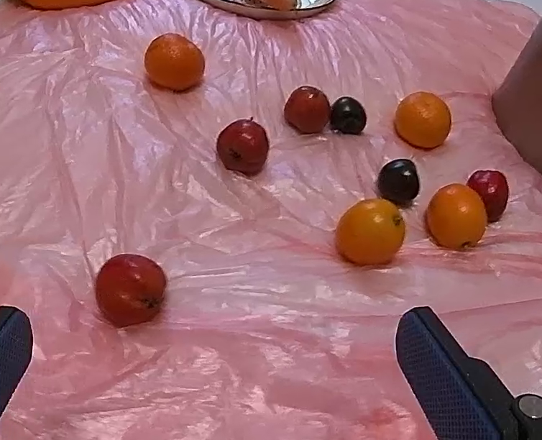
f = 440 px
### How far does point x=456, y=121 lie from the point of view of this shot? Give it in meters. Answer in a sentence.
Point x=456, y=121 appears at a camera distance of 0.347 meters.

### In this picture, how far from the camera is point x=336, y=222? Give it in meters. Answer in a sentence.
The estimated depth of point x=336, y=222 from the camera is 0.259 meters.

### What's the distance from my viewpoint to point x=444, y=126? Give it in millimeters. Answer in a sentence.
The range from the camera to point x=444, y=126 is 316 millimeters.

